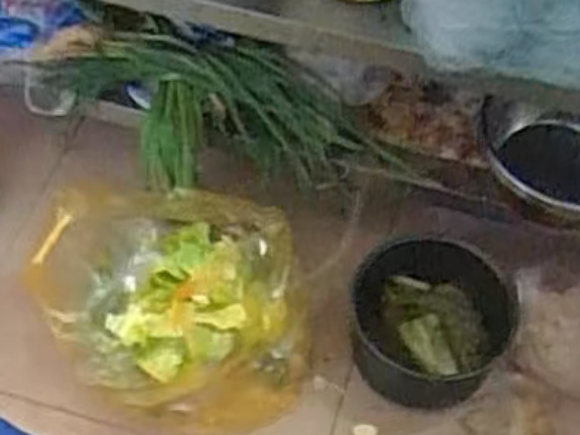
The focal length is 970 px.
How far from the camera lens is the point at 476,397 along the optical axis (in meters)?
1.485

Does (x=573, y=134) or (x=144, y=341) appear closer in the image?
(x=144, y=341)

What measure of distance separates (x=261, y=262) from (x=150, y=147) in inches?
14.30

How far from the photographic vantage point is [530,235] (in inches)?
58.42

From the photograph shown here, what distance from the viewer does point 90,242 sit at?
1.468 metres

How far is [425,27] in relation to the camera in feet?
4.234

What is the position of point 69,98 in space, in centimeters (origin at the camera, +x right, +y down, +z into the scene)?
(-36.0, -19.3, 158.7)

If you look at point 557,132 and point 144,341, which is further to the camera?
point 557,132

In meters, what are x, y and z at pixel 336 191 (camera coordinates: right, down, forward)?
(0.074, -0.042, 1.558)

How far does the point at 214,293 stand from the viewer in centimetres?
134.7

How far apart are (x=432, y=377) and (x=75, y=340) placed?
54.9 cm

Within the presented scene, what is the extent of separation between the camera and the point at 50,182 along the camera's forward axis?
5.579ft

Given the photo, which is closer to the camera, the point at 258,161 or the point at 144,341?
the point at 144,341

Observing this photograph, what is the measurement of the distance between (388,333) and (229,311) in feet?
0.977

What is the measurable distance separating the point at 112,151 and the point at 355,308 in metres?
0.479

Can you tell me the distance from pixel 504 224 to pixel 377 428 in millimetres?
372

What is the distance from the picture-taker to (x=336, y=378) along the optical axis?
1.504 m

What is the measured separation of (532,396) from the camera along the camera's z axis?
148.9 centimetres

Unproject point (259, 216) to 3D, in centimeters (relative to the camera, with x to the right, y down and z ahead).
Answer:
(-4.3, -0.2, 138.7)

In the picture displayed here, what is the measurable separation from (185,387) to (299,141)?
0.429m

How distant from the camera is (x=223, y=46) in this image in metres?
1.466
